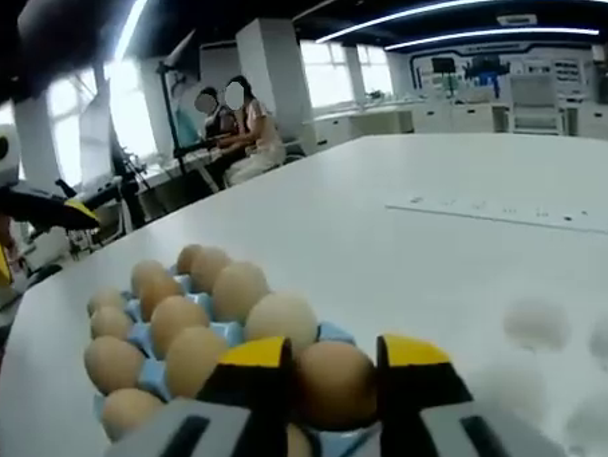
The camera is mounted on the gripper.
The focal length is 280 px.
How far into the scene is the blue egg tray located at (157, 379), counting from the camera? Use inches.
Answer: 4.8 in.
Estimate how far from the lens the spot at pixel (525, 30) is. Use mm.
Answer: 3318 mm.
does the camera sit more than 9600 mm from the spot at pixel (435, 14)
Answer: No.
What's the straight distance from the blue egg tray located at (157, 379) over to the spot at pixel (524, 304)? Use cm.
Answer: 23.4 cm.
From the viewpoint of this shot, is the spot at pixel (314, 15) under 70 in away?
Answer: No.
